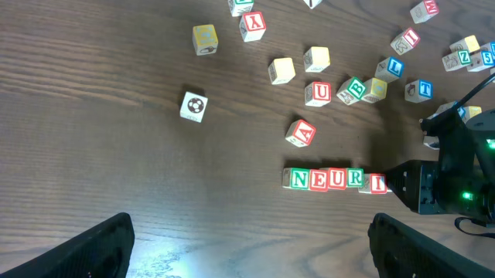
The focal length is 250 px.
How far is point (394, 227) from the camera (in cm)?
7.9
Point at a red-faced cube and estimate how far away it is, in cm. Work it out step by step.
Location: (319, 89)
Edge pixels: (305, 94), (330, 94)
Apparent size = 330 - 305 = 25 px
Physical size ~ 3.9 cm
Distance from the camera = focal length * physical size / apparent size = 250 * 3.9 / 25 = 39.0 cm
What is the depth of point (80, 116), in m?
0.326
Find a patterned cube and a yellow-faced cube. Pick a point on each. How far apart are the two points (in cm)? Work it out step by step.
Patterned cube: pixel (302, 132), depth ~ 36.9 cm
Yellow-faced cube: pixel (205, 39), depth ~ 35.5 cm
Offset in the image plane ~ 19.1 cm
Depth offset = 36.9 - 35.5 = 1.4 cm
Straight-line distance = sqrt(offset in the image plane**2 + depth offset**2) = sqrt(19.1**2 + 1.4**2) = 19.2 cm
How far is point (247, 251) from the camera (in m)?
0.355
